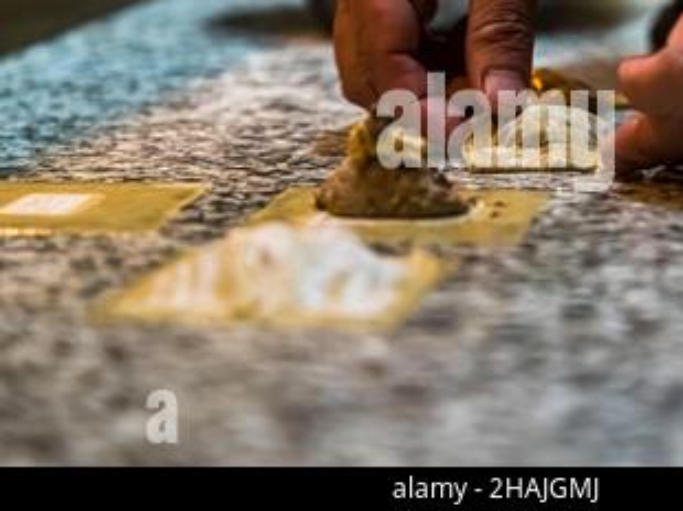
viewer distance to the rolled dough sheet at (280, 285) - 62.9 centimeters
